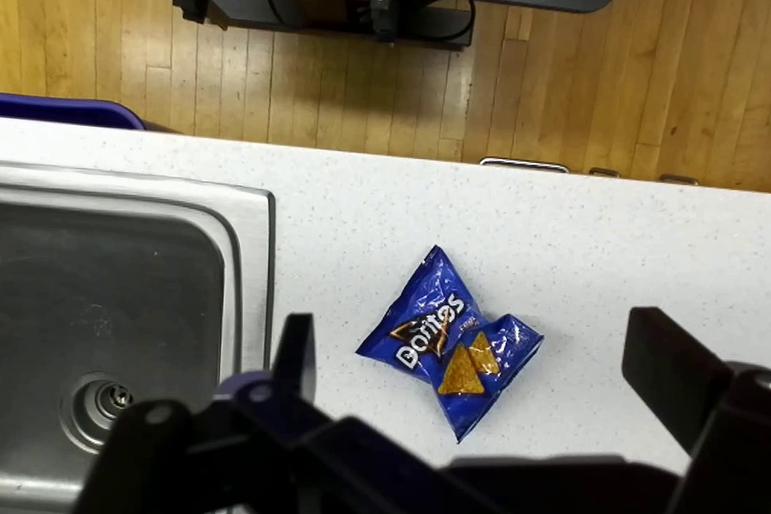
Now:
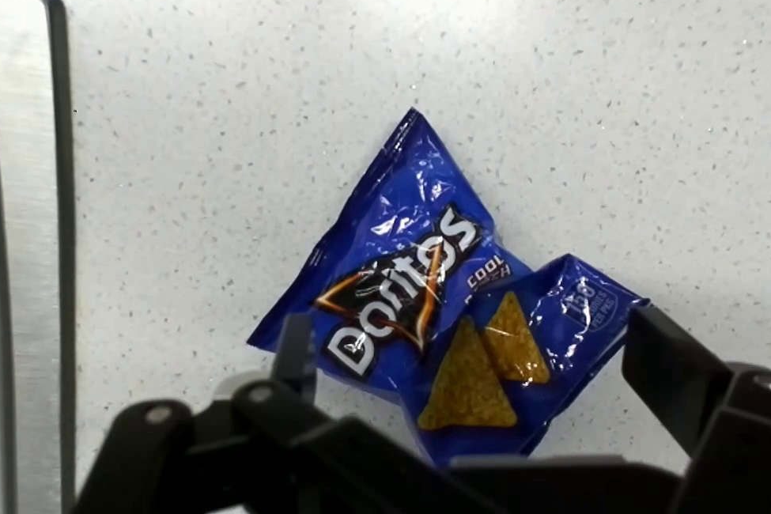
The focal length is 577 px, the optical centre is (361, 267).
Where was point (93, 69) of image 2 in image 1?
[286, 225]
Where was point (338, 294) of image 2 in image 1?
[400, 331]
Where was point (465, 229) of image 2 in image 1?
[459, 303]
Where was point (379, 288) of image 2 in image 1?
[420, 328]
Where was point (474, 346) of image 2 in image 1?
[464, 356]
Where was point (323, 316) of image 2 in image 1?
[393, 341]
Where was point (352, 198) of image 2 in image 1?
[408, 283]
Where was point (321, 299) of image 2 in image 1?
[392, 332]
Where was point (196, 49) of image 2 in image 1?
[334, 214]
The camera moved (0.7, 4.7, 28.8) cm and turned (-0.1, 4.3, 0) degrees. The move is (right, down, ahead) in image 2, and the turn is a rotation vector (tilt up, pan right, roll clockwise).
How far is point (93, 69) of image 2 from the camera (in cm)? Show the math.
Match in image 1: (286, 225)
Lens distortion: small
Corrected for the turn = (286, 225) rotated by (0.1, -4.3, 0) degrees = (241, 223)
Parallax in y = 223 - 69 = 154 px
Pixels from centre = 223 - 267 = -44 px
Depth = (focal length * move down - pixels from centre * move ahead) / parallax = (577 * 4.7 - (-44) * 28.8) / 154 = (2711.9 - (-1267.2)) / 154 = 3979.1 / 154 = 25.8 cm
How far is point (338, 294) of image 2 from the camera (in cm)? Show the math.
Match in image 1: (400, 331)
Lens distortion: small
Corrected for the turn = (400, 331) rotated by (0.1, -4.3, 0) degrees = (357, 330)
Parallax in y = 330 - 294 = 36 px
Pixels from centre = 330 - 267 = 63 px
Depth = (focal length * move down - pixels from centre * move ahead) / parallax = (577 * 4.7 - 63 * 28.8) / 36 = (2711.9 - 1814.4) / 36 = 897.5 / 36 = 24.9 cm
